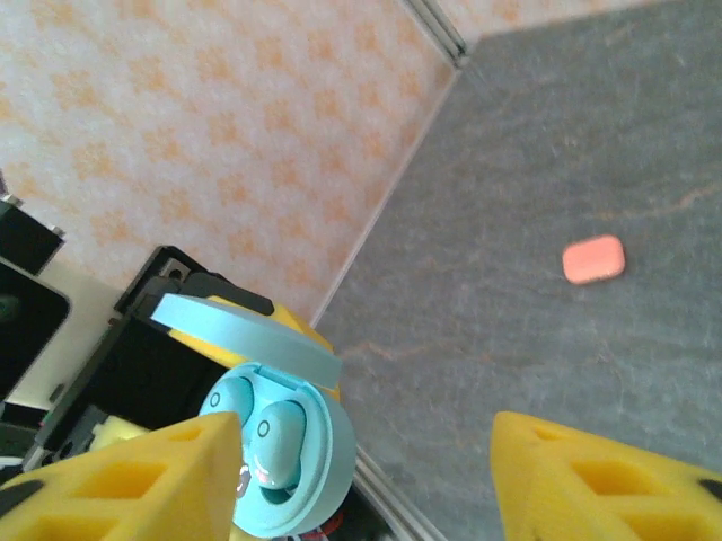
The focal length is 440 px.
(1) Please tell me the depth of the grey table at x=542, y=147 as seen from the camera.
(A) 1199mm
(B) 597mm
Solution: B
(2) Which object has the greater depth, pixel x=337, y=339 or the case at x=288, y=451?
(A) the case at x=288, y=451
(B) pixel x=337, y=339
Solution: B
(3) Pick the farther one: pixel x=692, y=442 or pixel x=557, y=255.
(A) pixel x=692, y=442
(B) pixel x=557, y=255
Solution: B
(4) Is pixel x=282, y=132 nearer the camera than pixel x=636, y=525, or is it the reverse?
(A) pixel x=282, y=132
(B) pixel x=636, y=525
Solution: B
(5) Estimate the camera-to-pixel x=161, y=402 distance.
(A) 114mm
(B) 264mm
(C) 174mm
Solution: C
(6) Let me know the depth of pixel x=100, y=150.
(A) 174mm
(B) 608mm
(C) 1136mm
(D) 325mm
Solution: B
